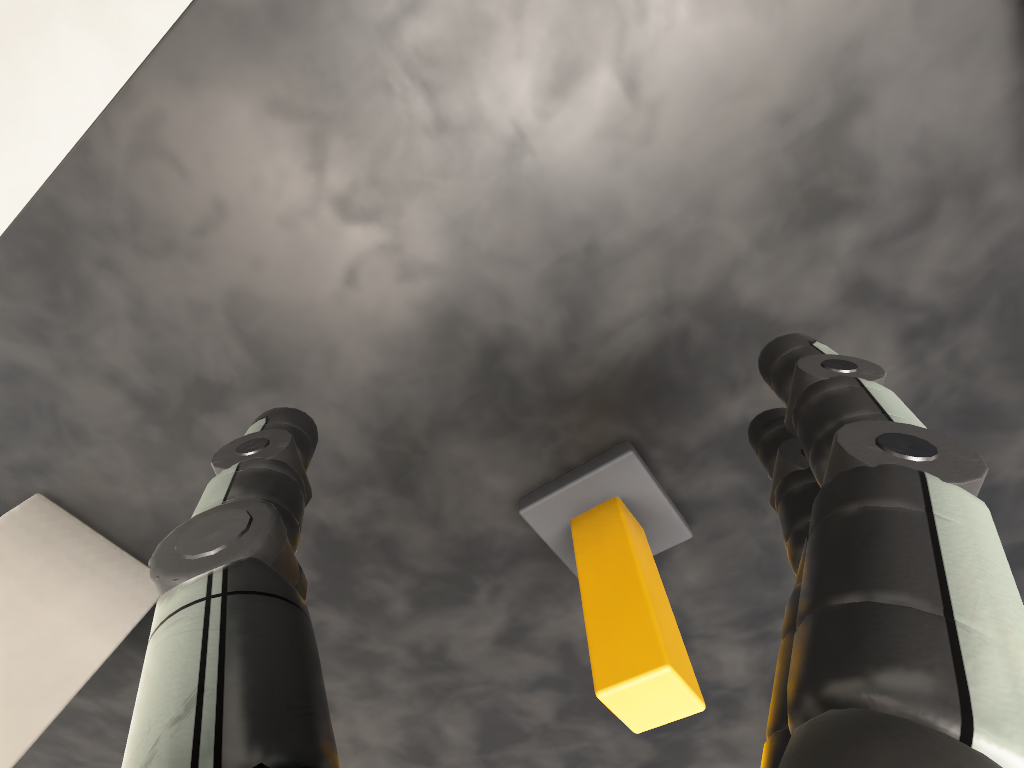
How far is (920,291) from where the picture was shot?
18.8 centimetres

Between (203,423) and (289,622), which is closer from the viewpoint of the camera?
(289,622)

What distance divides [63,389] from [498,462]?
223mm

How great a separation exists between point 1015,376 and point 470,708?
0.39 meters

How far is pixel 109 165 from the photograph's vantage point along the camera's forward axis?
17.3 centimetres

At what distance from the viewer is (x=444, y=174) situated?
0.563 ft

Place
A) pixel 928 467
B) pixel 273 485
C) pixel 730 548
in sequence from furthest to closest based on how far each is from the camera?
pixel 730 548 → pixel 273 485 → pixel 928 467

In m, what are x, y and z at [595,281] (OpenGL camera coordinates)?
(0.037, 0.045, -0.189)

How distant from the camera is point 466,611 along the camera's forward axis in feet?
0.92

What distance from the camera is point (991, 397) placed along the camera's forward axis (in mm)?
209

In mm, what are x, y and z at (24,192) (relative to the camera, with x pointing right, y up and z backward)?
(-1007, 396, -885)

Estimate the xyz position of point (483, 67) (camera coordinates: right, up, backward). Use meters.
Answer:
(-0.010, 0.116, -0.157)

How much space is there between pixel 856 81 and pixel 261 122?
222 millimetres

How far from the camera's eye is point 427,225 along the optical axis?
180 mm

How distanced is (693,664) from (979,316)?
0.26m

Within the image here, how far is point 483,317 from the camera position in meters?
0.20

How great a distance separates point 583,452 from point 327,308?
0.474 ft

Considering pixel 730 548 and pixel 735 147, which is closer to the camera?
pixel 735 147

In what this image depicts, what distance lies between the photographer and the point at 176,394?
0.22 m

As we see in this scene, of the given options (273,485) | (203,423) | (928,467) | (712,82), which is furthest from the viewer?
(203,423)

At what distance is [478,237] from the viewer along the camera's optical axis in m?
0.18

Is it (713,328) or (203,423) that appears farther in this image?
(203,423)

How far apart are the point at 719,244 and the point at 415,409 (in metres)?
0.16
